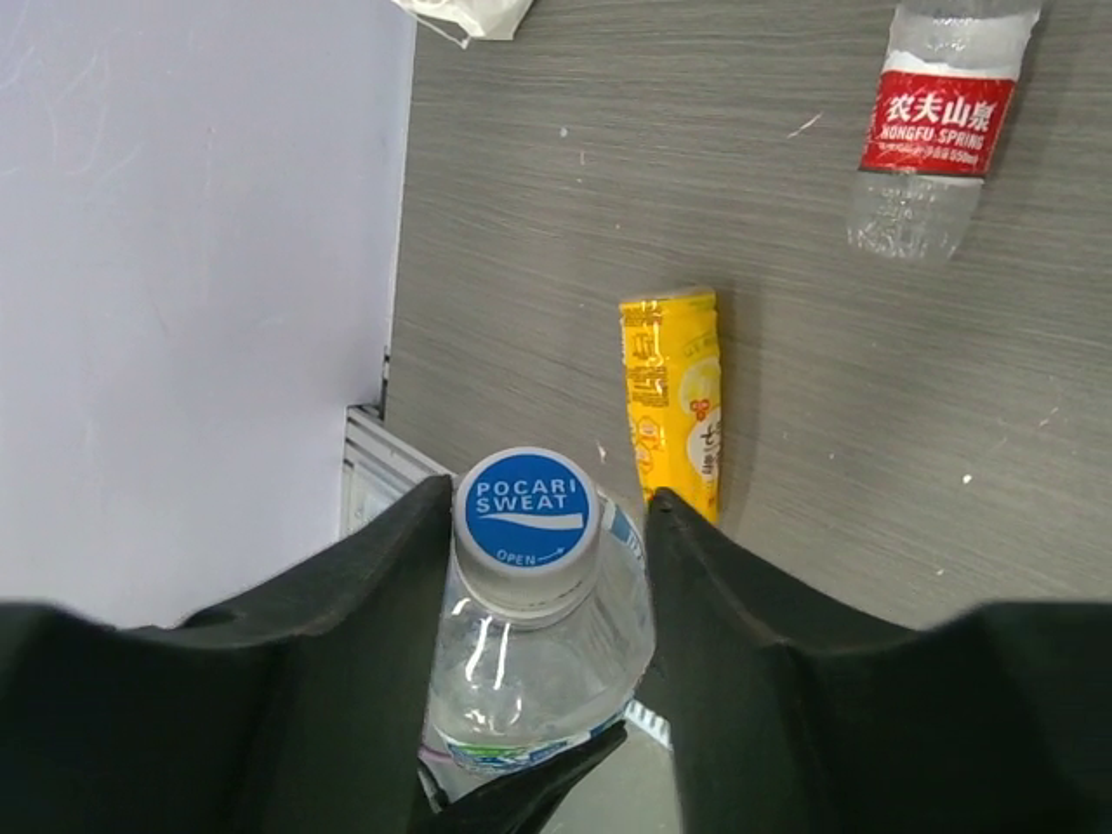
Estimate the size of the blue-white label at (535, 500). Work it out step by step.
Actual size ≈ 2.4 cm
Endpoints: (485, 551), (569, 467)
Size in pixels = sqrt((569 - 485)^2 + (551 - 467)^2) = 119 px
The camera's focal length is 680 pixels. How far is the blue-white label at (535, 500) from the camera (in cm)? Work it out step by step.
Distance = focal length * actual size / size in pixels = 680 * 2.4 / 119 = 13.7 cm
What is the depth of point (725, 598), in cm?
8.4
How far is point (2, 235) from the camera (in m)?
0.552
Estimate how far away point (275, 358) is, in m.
0.765
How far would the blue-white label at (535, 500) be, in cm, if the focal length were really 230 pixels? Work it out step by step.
Distance = focal length * actual size / size in pixels = 230 * 2.4 / 119 = 4.6 cm
